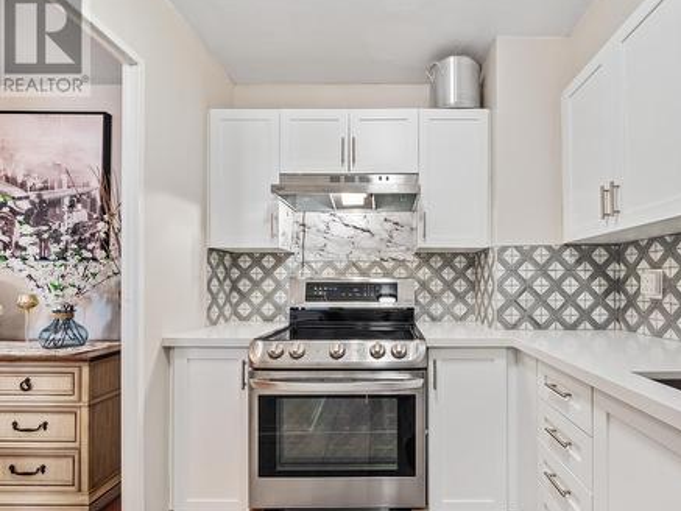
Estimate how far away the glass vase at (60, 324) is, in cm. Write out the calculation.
Endpoints: (38, 334), (88, 334)
Real span ≈ 25.7 cm
Span in the image = 88 - 38 = 50 px
Focal length ≈ 450 px
Distance from the camera = focal length × real span / span in the image = 450 × 25.7 / 50 = 231.3 cm
